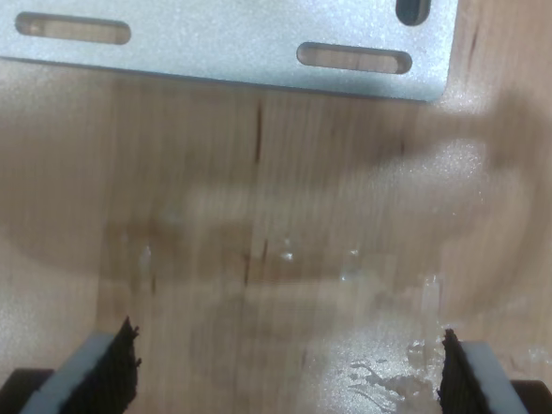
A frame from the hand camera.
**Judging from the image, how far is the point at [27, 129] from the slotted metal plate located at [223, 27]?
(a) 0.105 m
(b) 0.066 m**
(b) 0.066 m

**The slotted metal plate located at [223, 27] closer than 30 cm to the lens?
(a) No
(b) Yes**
(b) Yes

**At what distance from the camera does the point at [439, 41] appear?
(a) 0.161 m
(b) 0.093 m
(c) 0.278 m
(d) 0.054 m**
(a) 0.161 m

